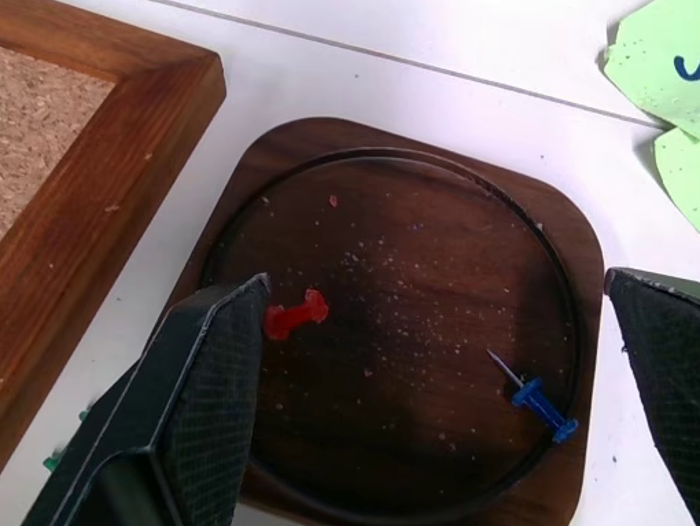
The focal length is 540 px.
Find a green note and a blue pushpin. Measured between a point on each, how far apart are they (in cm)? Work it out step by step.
Green note: at (697, 55), depth ≈ 18.5 cm
Blue pushpin: at (529, 394), depth ≈ 11.6 cm
Offset across the image ≈ 12.8 cm
Depth offset = 18.5 - 11.6 = 6.9 cm
Total distance = sqrt(offset across the image^2 + depth offset^2) = sqrt(12.8^2 + 6.9^2) = 14.5 cm
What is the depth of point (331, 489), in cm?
10.4
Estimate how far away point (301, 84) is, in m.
0.166
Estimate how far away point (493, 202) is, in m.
0.140
